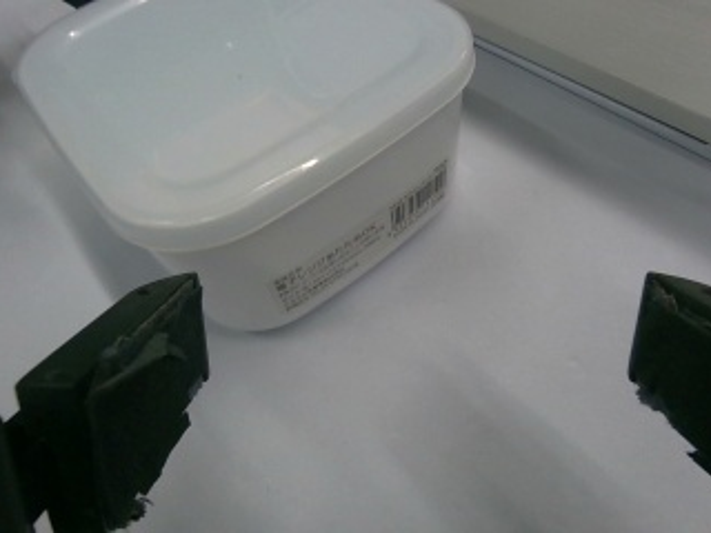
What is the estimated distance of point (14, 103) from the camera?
26.7 centimetres

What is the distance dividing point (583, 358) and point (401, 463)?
6.4cm

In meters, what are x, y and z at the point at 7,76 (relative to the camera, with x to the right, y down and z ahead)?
(-0.198, -0.108, 0.283)

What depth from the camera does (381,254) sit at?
162 millimetres

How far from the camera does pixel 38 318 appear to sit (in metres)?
0.183

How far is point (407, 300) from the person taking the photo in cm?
16.5

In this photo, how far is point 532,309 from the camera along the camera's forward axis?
15.7 centimetres

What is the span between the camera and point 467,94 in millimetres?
221

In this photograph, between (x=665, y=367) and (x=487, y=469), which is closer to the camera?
(x=665, y=367)

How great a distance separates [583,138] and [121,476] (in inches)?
7.76

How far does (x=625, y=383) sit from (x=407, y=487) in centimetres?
7.1

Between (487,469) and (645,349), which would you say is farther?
(487,469)

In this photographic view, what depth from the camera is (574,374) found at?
5.61 inches

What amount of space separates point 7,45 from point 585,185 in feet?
1.117

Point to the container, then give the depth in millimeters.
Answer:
(249, 143), 124 millimeters

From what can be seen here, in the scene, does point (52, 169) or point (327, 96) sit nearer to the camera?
point (327, 96)

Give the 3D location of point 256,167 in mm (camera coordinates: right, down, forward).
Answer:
(-23, -24, 116)

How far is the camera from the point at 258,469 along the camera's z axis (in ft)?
0.464
